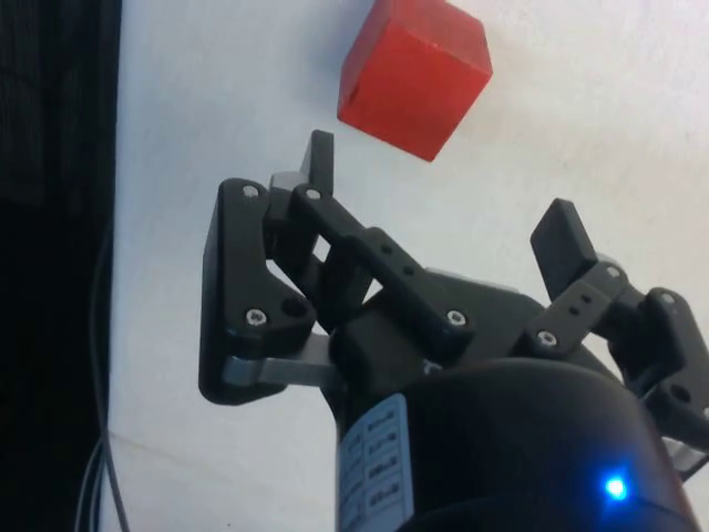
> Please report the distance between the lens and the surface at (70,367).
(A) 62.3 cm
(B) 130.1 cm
B
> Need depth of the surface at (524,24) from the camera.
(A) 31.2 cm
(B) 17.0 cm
A
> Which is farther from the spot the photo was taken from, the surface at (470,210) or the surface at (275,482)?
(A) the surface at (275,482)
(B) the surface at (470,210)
A
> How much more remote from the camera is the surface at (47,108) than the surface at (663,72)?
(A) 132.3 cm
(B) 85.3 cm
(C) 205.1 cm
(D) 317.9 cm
B
